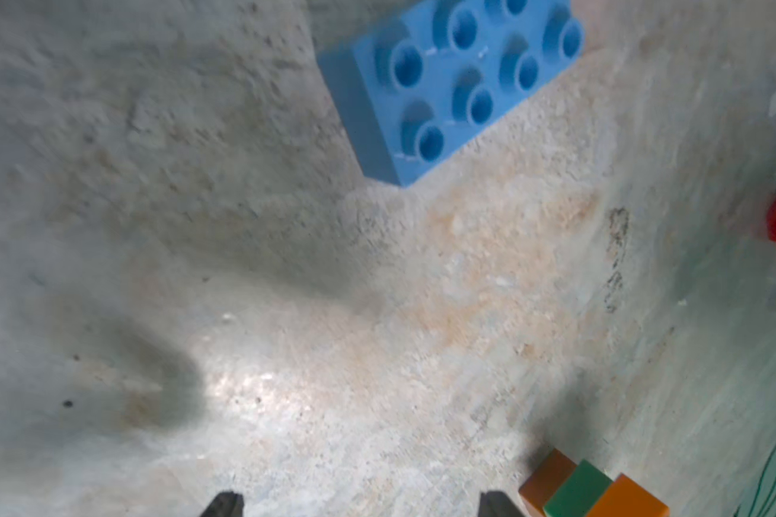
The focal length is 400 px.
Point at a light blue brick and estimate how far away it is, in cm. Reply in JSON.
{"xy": [424, 81], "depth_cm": 8.9}
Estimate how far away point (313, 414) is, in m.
0.13
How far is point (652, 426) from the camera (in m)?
0.29
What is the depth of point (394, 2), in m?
0.10
